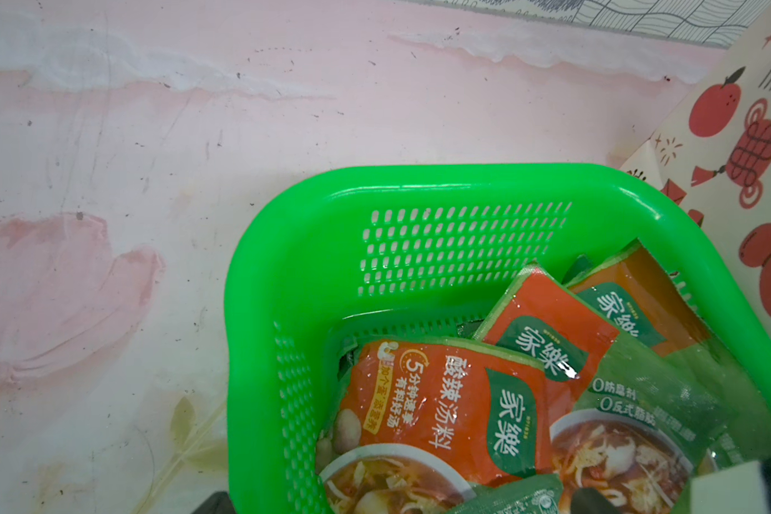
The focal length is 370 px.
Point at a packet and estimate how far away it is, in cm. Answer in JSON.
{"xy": [438, 427], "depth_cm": 18.4}
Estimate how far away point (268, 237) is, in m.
0.164
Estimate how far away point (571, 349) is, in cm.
20.6
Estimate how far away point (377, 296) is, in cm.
25.1
